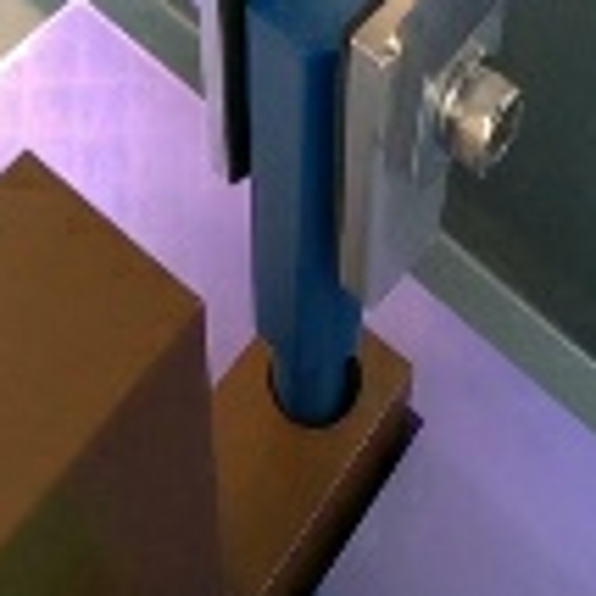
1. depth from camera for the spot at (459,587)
The depth is 172 mm.
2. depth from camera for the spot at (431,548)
The depth is 175 mm.
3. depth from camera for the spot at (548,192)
The depth is 264 mm.
